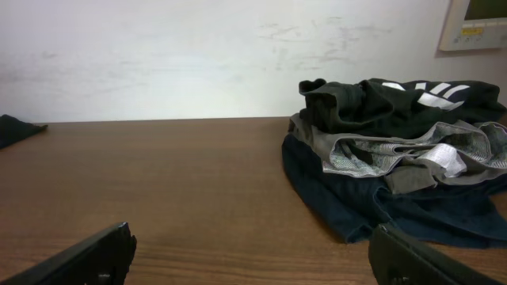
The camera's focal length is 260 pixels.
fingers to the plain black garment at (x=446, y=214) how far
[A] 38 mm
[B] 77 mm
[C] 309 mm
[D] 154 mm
[C] 309 mm
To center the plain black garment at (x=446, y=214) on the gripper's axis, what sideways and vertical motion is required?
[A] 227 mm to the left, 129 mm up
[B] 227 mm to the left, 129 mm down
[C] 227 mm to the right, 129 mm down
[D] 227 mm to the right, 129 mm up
[C] 227 mm to the right, 129 mm down
